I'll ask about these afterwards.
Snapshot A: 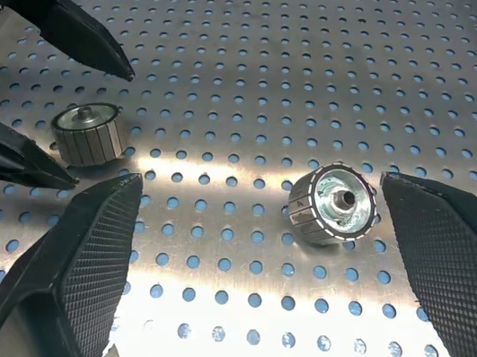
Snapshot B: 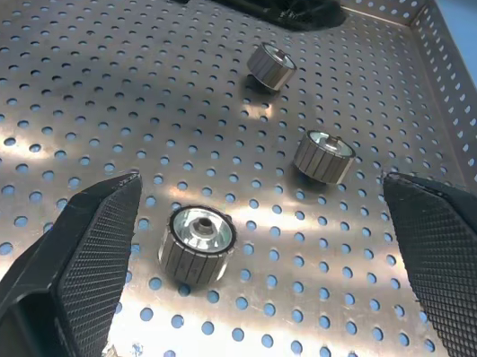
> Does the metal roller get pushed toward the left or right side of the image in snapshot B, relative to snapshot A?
Right
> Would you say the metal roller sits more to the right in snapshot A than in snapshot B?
No
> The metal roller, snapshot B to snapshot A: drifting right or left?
Left
